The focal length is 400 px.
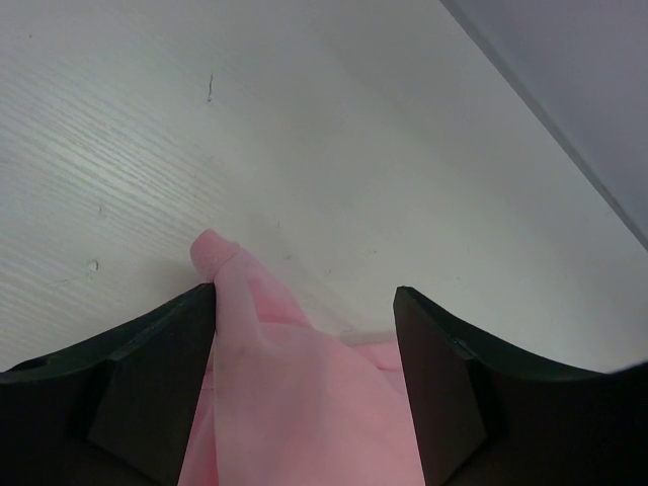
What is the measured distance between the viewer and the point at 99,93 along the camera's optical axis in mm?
199

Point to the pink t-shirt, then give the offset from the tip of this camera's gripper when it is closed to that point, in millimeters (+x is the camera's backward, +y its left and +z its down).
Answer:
(293, 406), offset (-108, 12, 85)

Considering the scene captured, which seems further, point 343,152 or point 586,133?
point 586,133

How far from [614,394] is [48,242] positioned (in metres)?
0.217

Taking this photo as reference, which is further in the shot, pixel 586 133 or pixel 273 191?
pixel 586 133

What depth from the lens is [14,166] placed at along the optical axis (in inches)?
7.12

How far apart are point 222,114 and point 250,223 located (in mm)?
65

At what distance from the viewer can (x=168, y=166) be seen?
0.701ft

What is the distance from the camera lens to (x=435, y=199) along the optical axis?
0.310m

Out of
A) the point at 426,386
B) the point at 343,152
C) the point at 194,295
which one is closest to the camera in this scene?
the point at 426,386

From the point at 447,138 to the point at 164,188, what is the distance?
0.221 metres

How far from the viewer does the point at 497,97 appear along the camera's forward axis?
0.350 meters

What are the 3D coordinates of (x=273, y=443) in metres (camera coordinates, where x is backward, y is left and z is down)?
(-0.250, 0.029, 0.124)

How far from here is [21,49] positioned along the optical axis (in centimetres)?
18.4

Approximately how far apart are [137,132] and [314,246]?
0.396 feet

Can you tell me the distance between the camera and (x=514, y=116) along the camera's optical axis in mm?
362

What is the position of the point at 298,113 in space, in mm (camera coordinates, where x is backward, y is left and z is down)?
(-253, 14, -87)

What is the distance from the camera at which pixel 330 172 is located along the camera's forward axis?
0.264 metres
